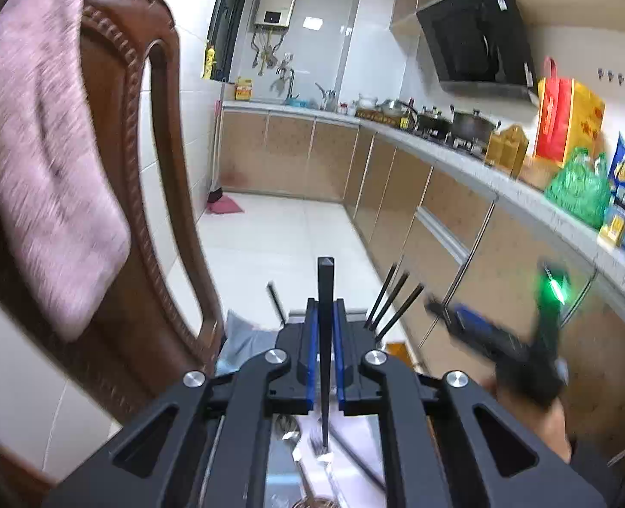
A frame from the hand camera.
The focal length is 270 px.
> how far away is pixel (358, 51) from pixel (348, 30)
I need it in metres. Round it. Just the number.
0.4
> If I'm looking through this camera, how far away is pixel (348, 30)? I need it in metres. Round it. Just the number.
1.8
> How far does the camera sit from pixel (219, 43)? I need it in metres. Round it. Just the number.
1.6
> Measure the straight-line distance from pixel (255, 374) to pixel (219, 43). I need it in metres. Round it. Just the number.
2.4
